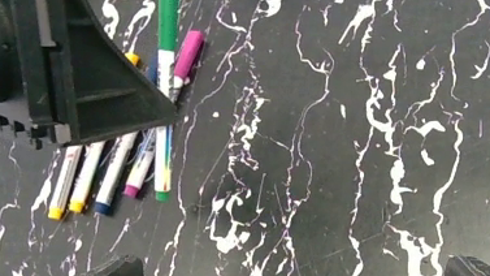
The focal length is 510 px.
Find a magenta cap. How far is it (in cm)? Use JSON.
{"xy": [194, 41], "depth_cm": 40.7}
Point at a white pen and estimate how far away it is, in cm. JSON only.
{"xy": [78, 199], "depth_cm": 39.7}
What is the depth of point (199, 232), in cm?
35.6
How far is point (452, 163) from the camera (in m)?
0.306
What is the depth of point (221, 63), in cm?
40.1
